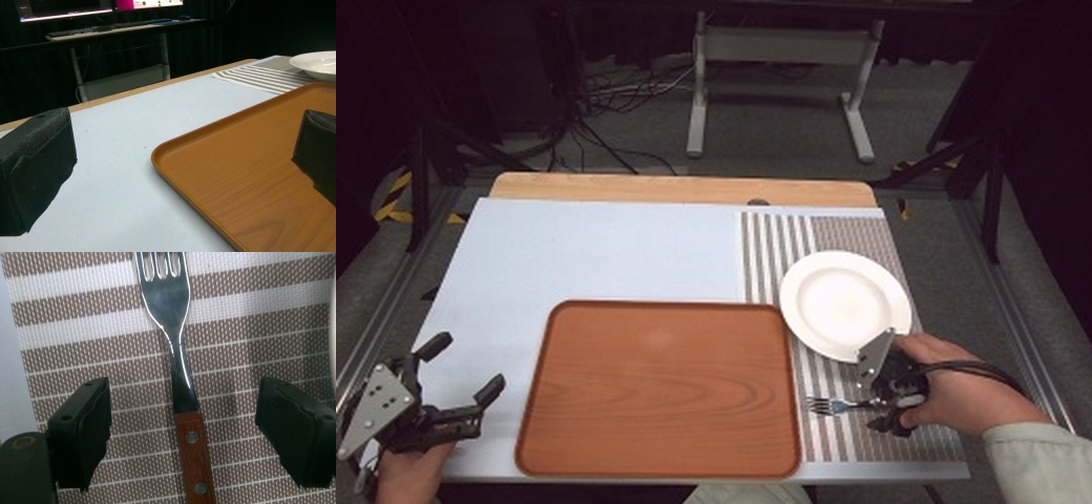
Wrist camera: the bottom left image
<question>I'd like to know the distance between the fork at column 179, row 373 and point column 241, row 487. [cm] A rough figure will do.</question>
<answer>7 centimeters</answer>
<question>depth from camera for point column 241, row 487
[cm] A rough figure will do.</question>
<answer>13 centimeters</answer>
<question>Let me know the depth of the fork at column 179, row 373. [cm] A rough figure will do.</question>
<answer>11 centimeters</answer>
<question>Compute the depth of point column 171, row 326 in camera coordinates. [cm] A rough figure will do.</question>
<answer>11 centimeters</answer>
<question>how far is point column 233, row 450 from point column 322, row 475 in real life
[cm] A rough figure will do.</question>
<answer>6 centimeters</answer>
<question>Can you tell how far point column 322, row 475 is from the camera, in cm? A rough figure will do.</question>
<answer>7 centimeters</answer>
